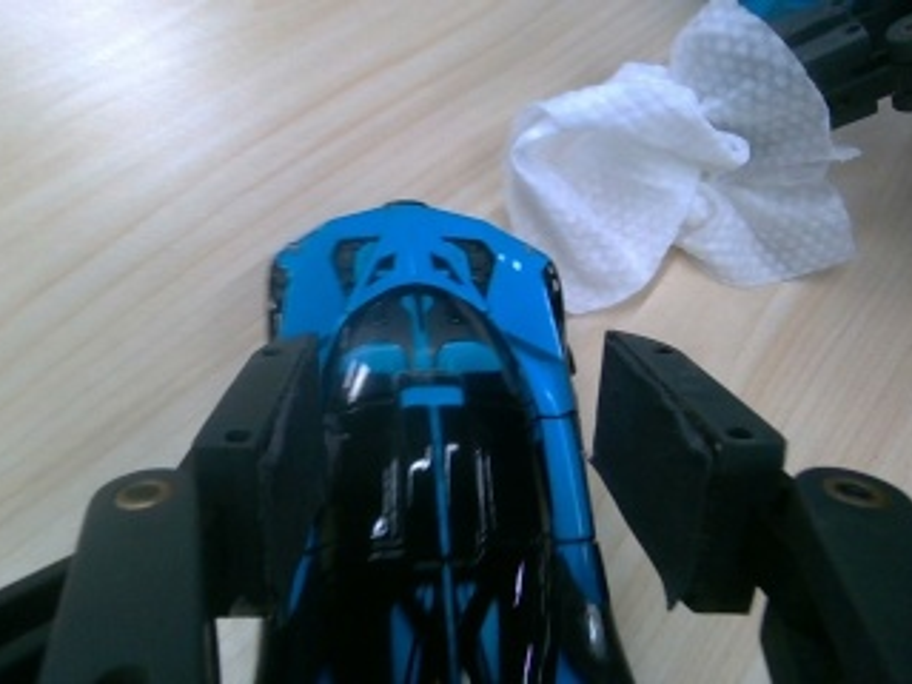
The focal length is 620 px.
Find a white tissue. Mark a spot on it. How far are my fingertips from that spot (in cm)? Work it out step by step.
Where the fingertips would meet: at (455, 383), depth ~ 11.4 cm
White tissue: at (679, 155), depth ~ 16.2 cm
Forward = object depth - fingertip depth = 16.2 - 11.4 = 4.8 cm
Right of the fingertips ~ 6.3 cm
Down from the fingertips ~ -5.7 cm
Total distance = sqrt(forward**2 + right**2 + down**2) = sqrt(4.8**2 + 6.3**2 + (-5.7)**2) = 9.8 cm
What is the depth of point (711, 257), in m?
0.176
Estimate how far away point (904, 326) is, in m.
0.172
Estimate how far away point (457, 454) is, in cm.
9.8
